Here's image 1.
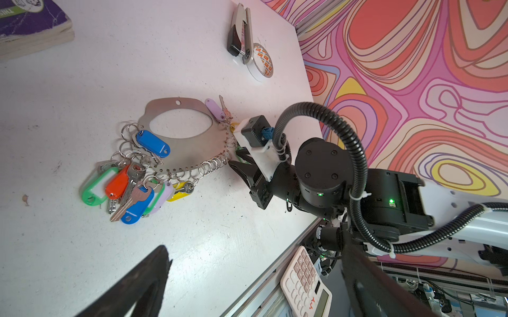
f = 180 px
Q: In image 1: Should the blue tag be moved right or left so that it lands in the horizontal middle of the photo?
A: right
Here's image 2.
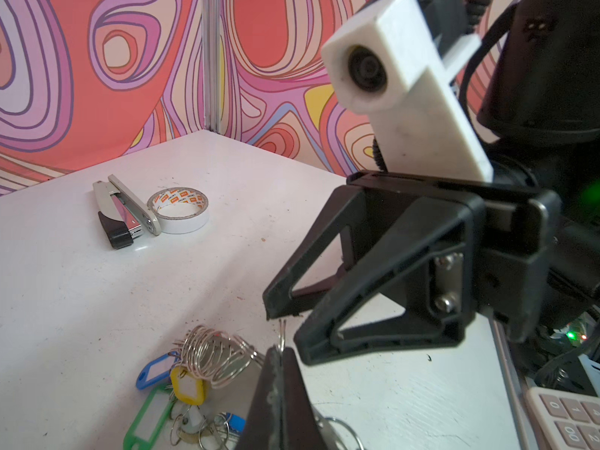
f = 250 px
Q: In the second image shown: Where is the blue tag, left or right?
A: left
